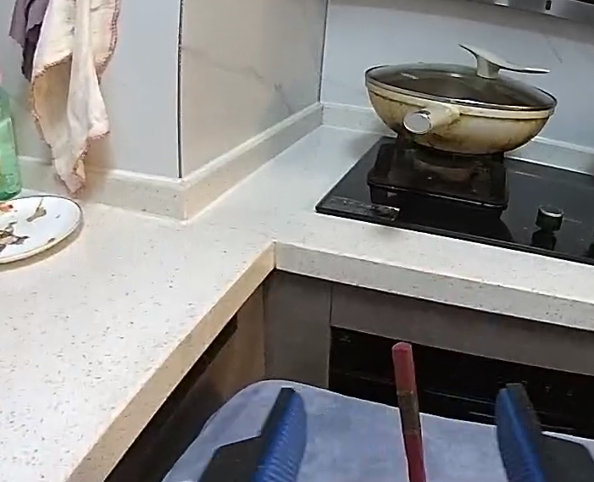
the spot at pixel (x=13, y=134) depth estimate - 0.750m.
viewer distance to the spot at pixel (x=77, y=437) - 0.363m.
depth difference (the spot at pixel (x=402, y=41) farther than the spot at pixel (x=534, y=122)) - 0.342m.
estimated depth of the spot at pixel (x=479, y=182) - 0.839m.
camera depth of the spot at pixel (x=67, y=203) - 0.713m.
depth at the spot at pixel (x=272, y=148) - 0.946m.
